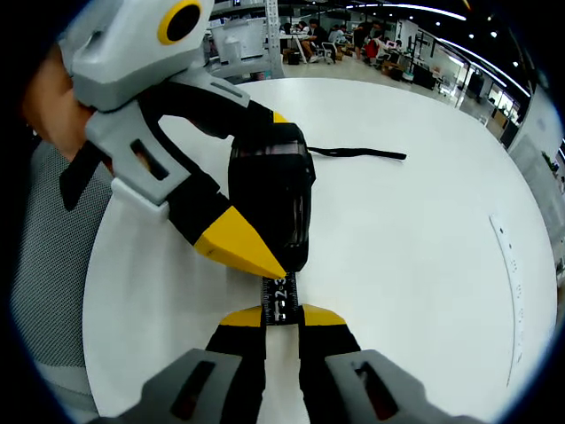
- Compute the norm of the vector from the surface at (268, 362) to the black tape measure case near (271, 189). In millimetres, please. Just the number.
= 117
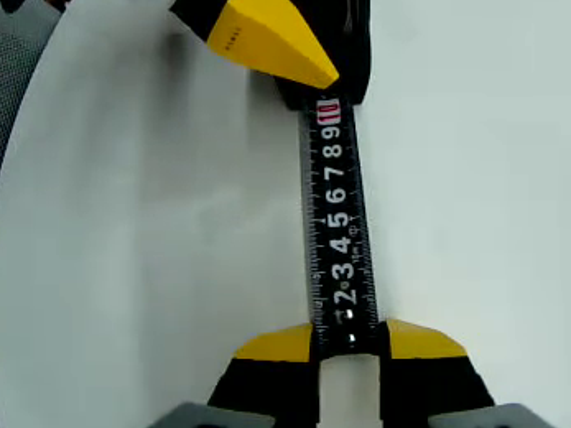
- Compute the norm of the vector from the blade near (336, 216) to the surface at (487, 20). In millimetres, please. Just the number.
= 156
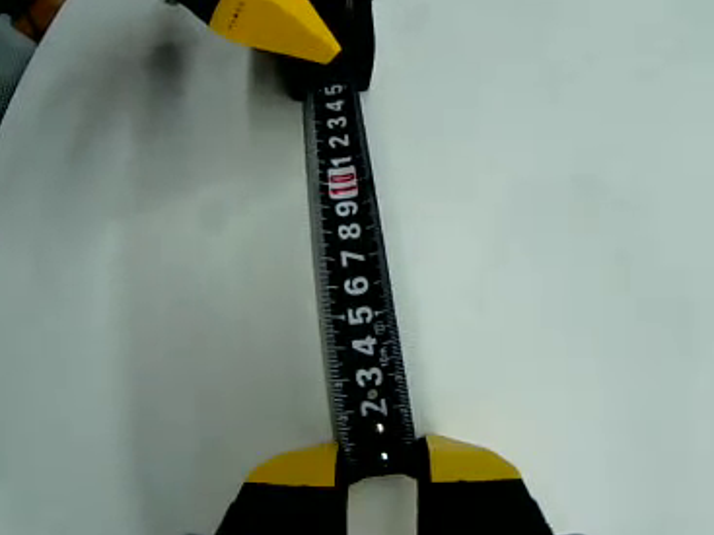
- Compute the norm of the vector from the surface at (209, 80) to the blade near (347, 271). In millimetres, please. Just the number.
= 141
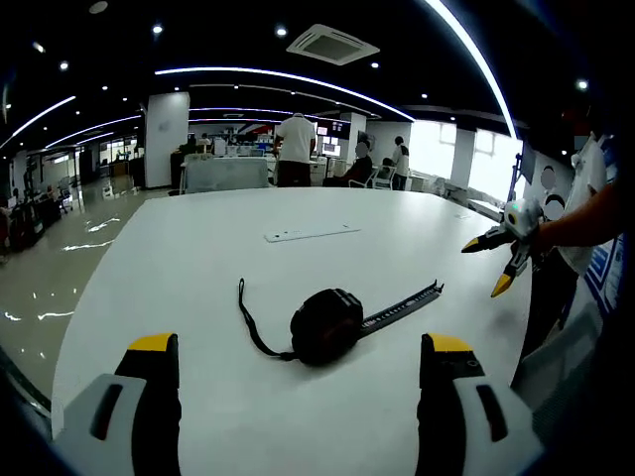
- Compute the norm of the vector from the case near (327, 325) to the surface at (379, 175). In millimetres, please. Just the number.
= 4824
